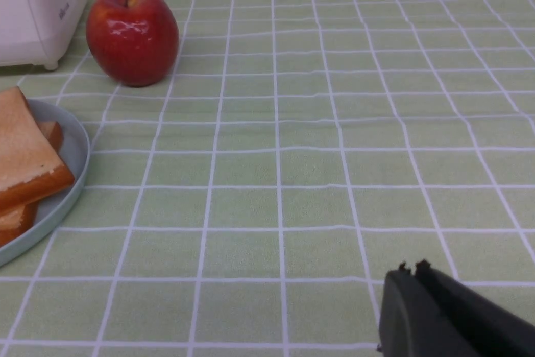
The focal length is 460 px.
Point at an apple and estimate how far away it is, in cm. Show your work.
Location: (131, 27)
Edges: (87, 43), (178, 43)
Apparent span = 178 - 87 = 91 px
True span ~ 7.7 cm
Depth = focal length * true span / apparent span = 460 * 7.7 / 91 = 38.9 cm
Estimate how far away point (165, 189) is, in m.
0.322
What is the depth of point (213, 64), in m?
0.449
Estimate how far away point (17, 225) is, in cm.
28.1
